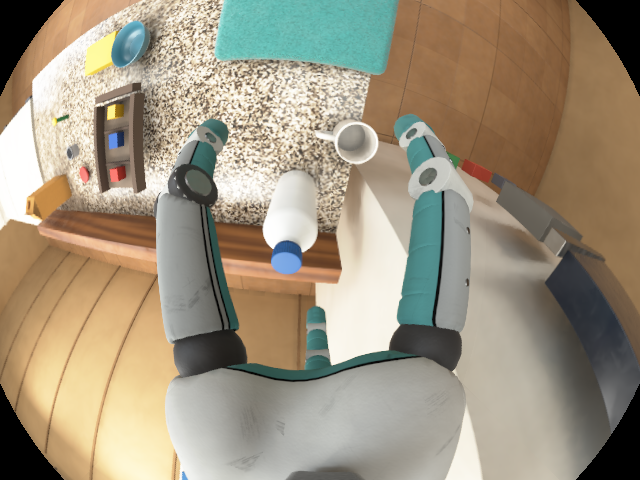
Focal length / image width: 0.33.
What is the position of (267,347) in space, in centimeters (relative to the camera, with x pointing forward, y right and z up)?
(161.8, -45.1, -92.4)

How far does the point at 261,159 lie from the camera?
44.2 cm

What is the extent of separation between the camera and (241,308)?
6.175 feet

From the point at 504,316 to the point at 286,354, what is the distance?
1.725 meters

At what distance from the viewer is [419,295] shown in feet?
0.144

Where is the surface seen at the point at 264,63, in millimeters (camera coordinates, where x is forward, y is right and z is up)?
(311, -112, 355)

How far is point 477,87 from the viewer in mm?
936

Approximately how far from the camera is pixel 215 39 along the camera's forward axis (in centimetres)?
25.8

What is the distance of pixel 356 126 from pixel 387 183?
0.191 m

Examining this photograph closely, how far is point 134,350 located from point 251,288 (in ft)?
4.593

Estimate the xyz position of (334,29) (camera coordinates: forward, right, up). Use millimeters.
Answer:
(244, 26, 377)

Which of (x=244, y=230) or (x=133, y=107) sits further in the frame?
(x=244, y=230)

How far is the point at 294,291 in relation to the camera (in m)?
2.111

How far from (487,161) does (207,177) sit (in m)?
1.994

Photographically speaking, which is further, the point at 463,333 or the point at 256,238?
the point at 256,238

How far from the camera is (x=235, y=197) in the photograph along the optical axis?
49.5cm

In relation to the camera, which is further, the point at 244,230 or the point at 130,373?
the point at 130,373

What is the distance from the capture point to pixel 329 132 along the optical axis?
391 mm

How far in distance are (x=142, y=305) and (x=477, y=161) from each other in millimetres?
3407

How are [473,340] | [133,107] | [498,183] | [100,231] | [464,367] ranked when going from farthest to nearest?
1. [498,183]
2. [100,231]
3. [133,107]
4. [473,340]
5. [464,367]

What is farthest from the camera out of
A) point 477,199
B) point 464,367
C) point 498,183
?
point 477,199

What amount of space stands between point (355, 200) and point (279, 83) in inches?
14.67

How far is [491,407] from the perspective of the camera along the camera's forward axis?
0.363 feet
